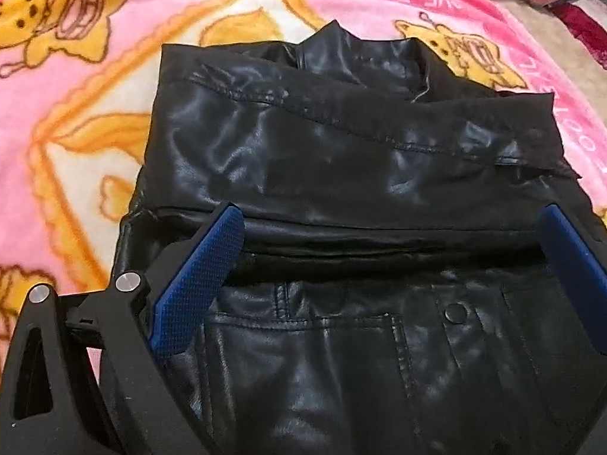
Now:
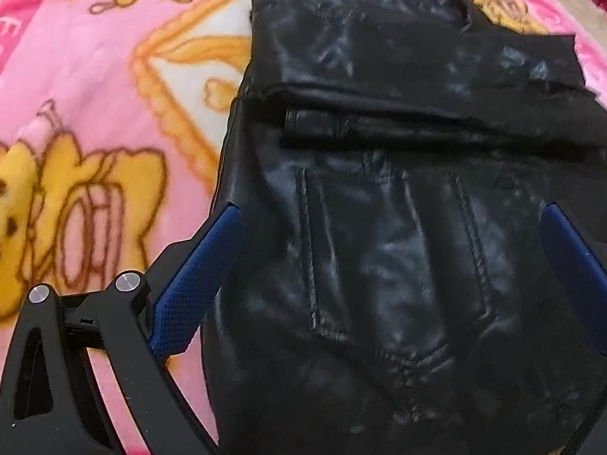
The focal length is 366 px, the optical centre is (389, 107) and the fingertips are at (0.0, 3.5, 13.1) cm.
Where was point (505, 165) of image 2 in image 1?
[457, 289]
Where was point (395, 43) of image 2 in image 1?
[326, 131]
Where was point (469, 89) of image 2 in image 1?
[417, 189]
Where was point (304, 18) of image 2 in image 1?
[211, 103]
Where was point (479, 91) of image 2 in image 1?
[430, 190]
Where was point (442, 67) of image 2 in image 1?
[385, 160]
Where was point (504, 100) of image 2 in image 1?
[462, 200]
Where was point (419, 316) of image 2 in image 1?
out of view
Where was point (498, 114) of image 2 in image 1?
[452, 223]
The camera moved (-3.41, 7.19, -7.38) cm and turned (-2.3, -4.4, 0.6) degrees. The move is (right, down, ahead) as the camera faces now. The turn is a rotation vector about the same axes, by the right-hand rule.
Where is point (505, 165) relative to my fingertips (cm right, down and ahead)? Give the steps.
Match in image 1: (457, 289)
Lens distortion: too large to triangulate
Depth by eye ≈ 31.9 cm
Right of the camera ≈ 10.5 cm
Down from the camera ≈ 5.3 cm
Offset = (right, down, depth) − fingertips = (10.5, 5.3, 31.9) − (0.0, 3.5, 13.1) = (10.5, 1.8, 18.8) cm
Between the fingers? no
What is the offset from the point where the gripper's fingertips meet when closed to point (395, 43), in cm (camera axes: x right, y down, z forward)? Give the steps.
Match in image 1: (326, 131)
Lens distortion: small
Without the rotation = (326, 131) rotated by (2.3, 4.4, -0.6) degrees = (355, 117)
Disparity in y = 117 − 43 = 74 px
Pixels from centre = 117 − 107 = 10 px
Depth = (focal length × move down − pixels from centre × move ahead) ÷ disparity = (366 × 7.19 − 10 × (-7.38)) ÷ 74 = (2631.54 − (-73.8)) ÷ 74 = 2705.34 ÷ 74 = 36.6 cm
Right of the camera = (x − centre x) × depth ÷ focal length = (395 − 389) × 36.6 ÷ 366 = 0.6 cm
Down from the camera = (y − centre y) × depth ÷ focal length = (43 − 107) × 36.6 ÷ 366 = -6.4 cm
Offset = (right, down, depth) − fingertips = (0.6, -6.4, 36.6) − (0.0, 3.5, 13.1) = (0.6, -9.9, 23.5) cm
Between the fingers? no
